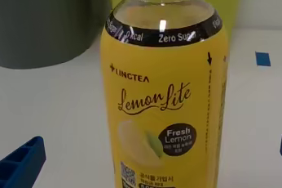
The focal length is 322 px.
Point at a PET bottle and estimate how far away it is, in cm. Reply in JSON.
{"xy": [164, 114], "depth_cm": 13.9}
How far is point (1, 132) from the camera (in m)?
0.324
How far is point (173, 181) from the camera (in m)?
0.159
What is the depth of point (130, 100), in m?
0.139
